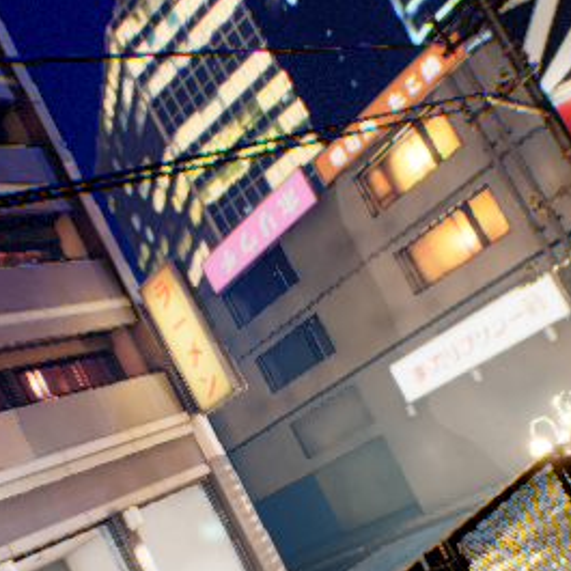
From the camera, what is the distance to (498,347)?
71.3ft

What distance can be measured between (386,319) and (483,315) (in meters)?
3.56

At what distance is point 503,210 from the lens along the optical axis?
2173 cm

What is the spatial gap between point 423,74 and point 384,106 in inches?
59.1

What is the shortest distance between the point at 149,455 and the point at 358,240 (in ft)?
40.8

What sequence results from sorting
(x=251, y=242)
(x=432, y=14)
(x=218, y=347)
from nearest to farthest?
(x=218, y=347)
(x=251, y=242)
(x=432, y=14)

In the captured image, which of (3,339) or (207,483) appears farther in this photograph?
(207,483)

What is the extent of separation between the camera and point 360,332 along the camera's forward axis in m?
25.0

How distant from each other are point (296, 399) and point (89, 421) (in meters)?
13.7

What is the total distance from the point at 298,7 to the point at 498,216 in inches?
1640

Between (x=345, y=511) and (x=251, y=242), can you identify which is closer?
(x=251, y=242)

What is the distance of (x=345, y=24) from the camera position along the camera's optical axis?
187 feet

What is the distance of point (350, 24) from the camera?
5666cm

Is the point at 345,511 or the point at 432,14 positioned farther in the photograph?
the point at 432,14

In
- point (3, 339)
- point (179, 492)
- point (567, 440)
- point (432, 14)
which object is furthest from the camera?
point (432, 14)

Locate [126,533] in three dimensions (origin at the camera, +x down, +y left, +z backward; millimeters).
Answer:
(5143, 3322, -13444)

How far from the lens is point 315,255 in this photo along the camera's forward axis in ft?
85.1

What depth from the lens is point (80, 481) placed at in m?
13.4

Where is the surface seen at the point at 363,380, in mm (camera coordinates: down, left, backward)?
(3608, -2802, -25068)

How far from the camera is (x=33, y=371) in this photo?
17272 mm

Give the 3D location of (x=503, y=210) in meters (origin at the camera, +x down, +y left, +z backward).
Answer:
(-1.97, -6.44, -21.73)

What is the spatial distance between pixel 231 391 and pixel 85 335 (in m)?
4.26

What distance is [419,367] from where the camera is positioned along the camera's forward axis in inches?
922
